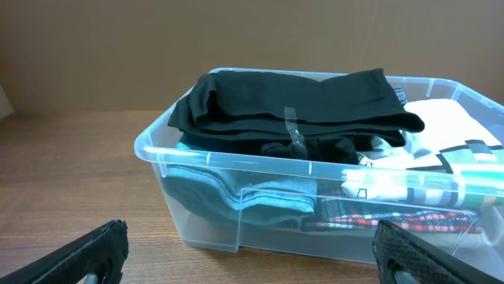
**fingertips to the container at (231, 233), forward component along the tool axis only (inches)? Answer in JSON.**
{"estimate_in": 5.0}

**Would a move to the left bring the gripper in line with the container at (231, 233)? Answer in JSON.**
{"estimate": true}

